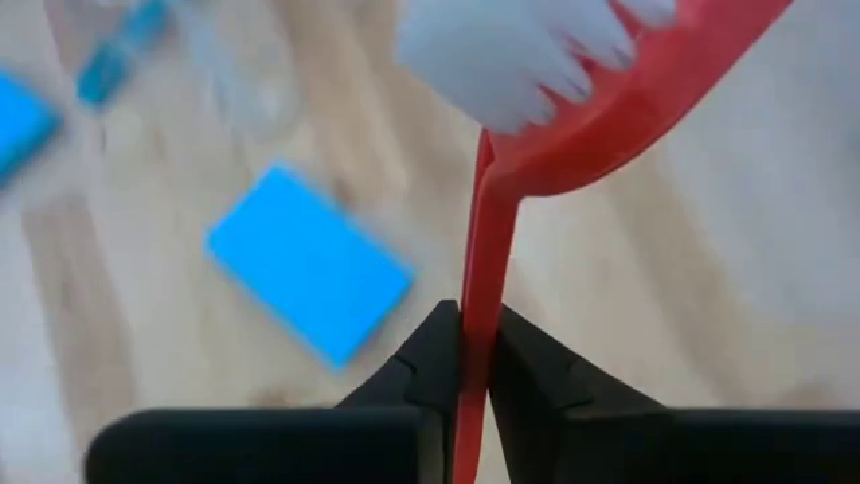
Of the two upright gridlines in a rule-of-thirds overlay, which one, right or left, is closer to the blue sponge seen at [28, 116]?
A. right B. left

B

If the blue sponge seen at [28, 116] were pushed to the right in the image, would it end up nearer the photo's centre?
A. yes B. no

A

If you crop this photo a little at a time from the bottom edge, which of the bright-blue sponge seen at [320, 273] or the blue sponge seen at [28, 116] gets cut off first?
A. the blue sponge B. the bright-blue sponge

B

